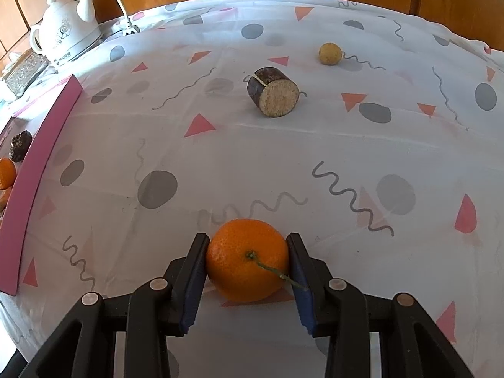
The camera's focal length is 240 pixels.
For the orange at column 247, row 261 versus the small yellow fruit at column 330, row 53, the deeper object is the small yellow fruit.
